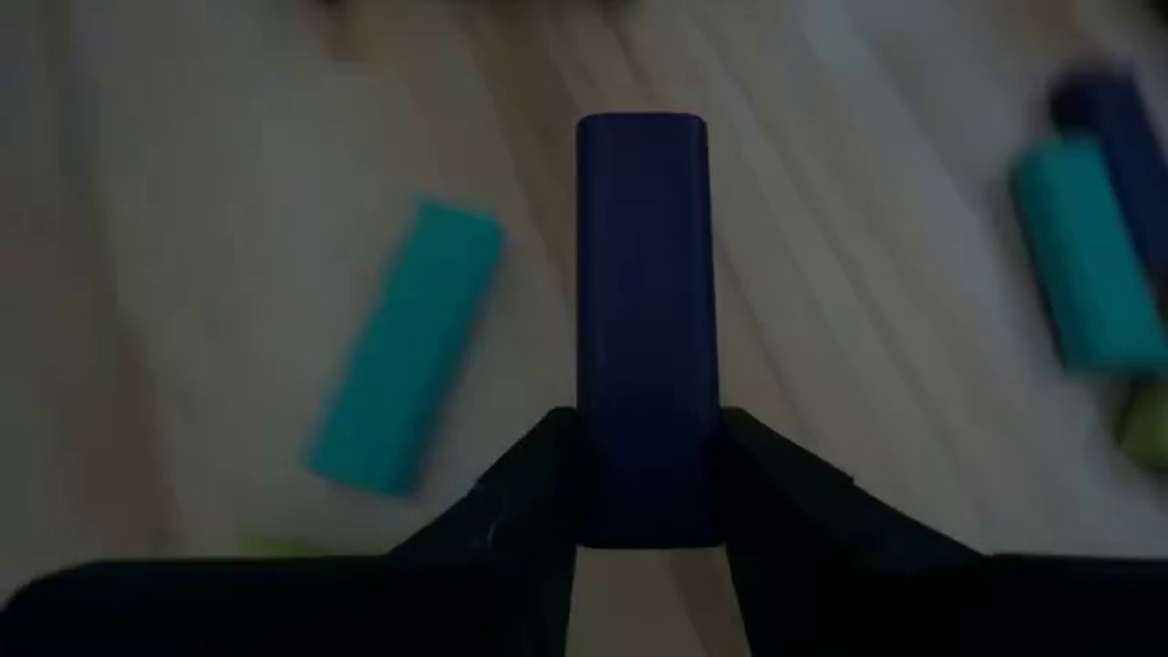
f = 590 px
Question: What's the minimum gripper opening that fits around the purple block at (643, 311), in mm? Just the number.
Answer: 23

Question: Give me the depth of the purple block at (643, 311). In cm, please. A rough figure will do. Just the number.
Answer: 10

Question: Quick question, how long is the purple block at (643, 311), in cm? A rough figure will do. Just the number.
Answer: 7

